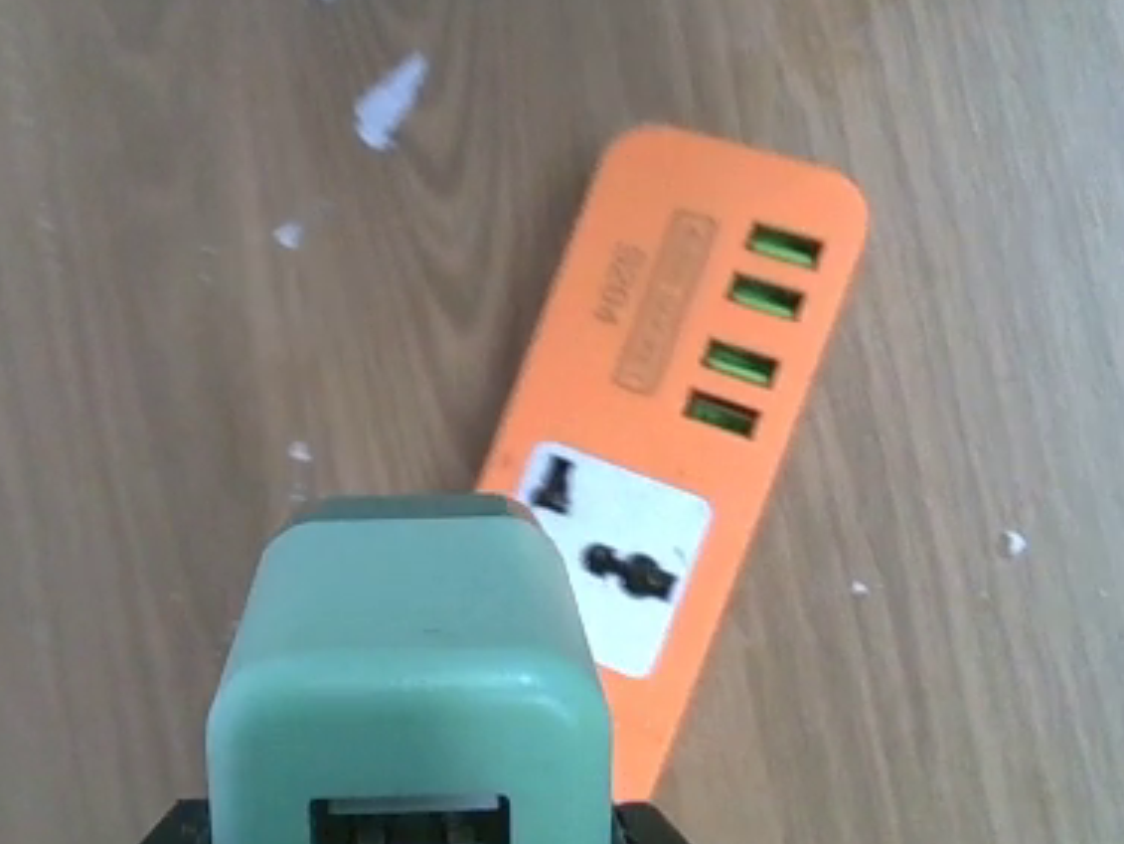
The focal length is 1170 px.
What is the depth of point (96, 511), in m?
0.278
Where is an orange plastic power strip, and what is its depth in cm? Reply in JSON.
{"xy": [714, 254], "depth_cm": 20.7}
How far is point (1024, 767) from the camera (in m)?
0.213
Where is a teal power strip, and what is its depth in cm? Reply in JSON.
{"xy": [406, 726], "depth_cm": 7.5}
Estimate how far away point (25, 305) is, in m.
0.290
